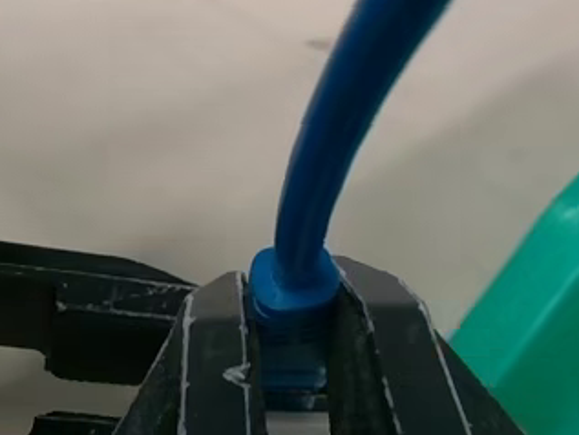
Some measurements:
Prompt: Which is nearer in depth, point (90, 289) or point (75, 189)?
Response: Point (90, 289).

Prompt: Compute the depth of point (218, 119) in camera coordinates.
Response: 9.1 inches.

Prompt: Point (119, 318) vs point (446, 366), which is nearer the lens?
Response: Point (446, 366).

